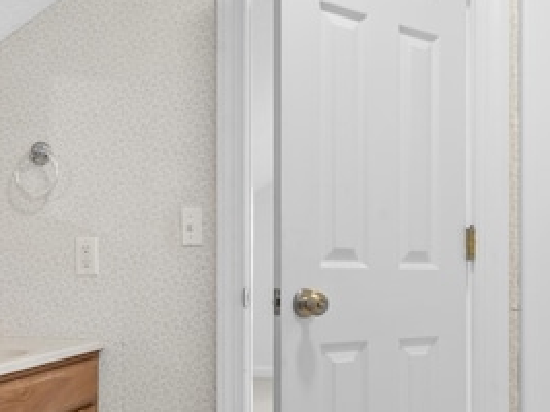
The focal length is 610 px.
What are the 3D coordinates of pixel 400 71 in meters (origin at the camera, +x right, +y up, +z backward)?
(0.30, 0.32, -1.61)

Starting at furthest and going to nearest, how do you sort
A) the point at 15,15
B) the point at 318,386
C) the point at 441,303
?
the point at 15,15 > the point at 441,303 > the point at 318,386

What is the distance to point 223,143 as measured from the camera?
1804mm

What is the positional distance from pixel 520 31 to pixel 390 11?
406 mm

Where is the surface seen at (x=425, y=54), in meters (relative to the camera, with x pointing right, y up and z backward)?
(0.37, 0.37, -1.67)

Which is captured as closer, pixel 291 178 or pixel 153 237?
pixel 291 178

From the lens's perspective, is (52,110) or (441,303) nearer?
(441,303)

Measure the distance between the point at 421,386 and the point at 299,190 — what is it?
599mm

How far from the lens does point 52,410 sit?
1.46m

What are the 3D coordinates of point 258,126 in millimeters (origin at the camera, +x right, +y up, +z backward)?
(-121, 467, -3854)

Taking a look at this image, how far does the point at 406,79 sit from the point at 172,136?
2.27ft

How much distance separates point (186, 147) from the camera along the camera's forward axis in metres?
1.86

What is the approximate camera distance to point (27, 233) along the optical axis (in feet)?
6.17

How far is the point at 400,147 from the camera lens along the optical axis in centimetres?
158

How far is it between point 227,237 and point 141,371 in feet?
1.61

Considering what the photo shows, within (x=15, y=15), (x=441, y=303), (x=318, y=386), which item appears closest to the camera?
(x=318, y=386)

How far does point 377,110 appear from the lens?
5.09 ft

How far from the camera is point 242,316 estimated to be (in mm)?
1744

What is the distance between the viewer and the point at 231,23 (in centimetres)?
186

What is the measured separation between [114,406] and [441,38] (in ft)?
4.54

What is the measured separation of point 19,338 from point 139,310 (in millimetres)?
414

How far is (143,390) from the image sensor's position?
176 cm

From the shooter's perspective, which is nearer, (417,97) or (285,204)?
(285,204)
